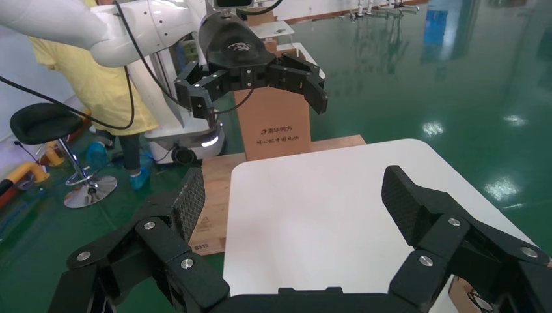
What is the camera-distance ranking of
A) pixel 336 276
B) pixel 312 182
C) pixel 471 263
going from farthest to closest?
pixel 312 182 → pixel 336 276 → pixel 471 263

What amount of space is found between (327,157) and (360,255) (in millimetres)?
358

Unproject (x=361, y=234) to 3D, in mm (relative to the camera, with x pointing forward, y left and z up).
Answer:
(591, -175, -156)

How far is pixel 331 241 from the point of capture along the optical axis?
22.85 inches

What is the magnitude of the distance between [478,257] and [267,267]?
485 mm

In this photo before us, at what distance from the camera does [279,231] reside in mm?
614

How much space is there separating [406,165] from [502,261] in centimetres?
74.7

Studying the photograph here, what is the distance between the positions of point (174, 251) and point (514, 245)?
0.10m

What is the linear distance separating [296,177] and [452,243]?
691mm

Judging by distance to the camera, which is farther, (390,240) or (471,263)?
(390,240)

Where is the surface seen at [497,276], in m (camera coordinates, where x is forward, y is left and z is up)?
(0.089, -0.069, -0.037)

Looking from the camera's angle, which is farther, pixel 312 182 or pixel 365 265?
pixel 312 182

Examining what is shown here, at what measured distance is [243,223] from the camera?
64.2cm

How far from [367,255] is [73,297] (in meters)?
0.54

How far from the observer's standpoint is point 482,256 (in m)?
0.09

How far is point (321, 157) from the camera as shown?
852 millimetres

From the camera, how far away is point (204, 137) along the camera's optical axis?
2487 mm

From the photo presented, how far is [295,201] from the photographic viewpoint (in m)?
0.69

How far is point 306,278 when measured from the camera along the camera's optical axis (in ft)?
1.68

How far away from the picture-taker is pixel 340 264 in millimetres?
533

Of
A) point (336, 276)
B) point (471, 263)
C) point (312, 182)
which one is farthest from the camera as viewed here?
point (312, 182)

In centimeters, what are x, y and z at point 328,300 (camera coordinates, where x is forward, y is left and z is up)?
(6.6, -1.2, -3.3)

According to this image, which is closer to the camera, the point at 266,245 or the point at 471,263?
the point at 471,263
